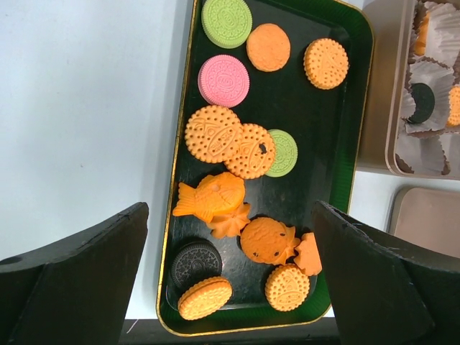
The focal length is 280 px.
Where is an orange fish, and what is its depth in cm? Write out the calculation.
Location: (218, 195)
Edge pixels: (176, 204), (244, 192)
Size in the image = √((244 − 176)² + (204 − 192)²) = 69 px
Real size ≈ 5.7 cm
Depth = focal length × real size ÷ size in the image = 280 × 5.7 ÷ 69 = 23.1 cm
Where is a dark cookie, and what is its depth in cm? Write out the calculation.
Location: (197, 262)
Edge pixels: (171, 273), (218, 254)
Size in the image = √((218 − 171)² + (273 − 254)²) = 51 px
Real size ≈ 4.3 cm
Depth = focal length × real size ÷ size in the image = 280 × 4.3 ÷ 51 = 23.6 cm
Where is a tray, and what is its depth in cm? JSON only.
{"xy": [321, 118], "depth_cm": 28.8}
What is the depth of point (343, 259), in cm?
10.7
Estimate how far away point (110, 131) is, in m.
0.22
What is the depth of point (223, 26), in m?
0.23
